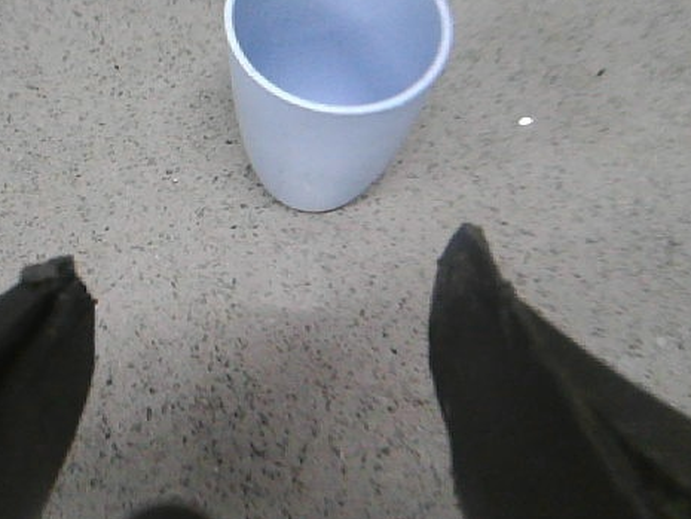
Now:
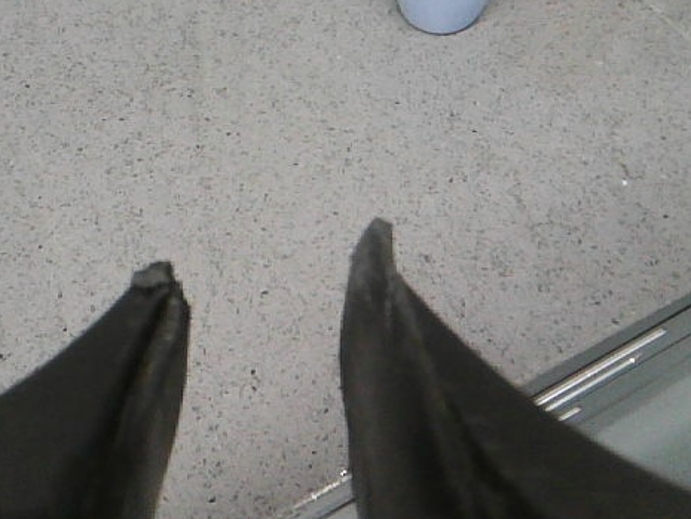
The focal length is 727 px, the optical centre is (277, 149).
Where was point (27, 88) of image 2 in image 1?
[116, 69]
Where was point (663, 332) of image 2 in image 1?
out of view
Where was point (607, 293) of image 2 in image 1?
out of view
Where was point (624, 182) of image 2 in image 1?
out of view
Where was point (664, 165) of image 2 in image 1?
out of view
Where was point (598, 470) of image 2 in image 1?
on the gripper
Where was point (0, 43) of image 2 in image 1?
out of view
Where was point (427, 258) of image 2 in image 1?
hidden
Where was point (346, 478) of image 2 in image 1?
out of view
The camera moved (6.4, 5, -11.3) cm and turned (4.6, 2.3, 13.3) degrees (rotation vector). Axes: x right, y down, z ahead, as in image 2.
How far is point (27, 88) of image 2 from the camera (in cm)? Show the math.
Same point in image 1: (116, 69)
Lens distortion: small
Without the rotation = (116, 69) rotated by (-4.6, -2.3, -13.3) degrees = (78, 169)
Parallax in y = 169 - 88 = 81 px
Pixels from centre = 169 - 149 = 20 px
Depth = (focal length * move down - pixels from centre * move ahead) / parallax = (727 * 5 - 20 * (-11.3)) / 81 = (3635 - (-226)) / 81 = 3861 / 81 = 47.7 cm
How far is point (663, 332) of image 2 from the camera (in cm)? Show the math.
Same point in image 1: out of view, so can't triangulate
Estimated depth: about 36.5 cm
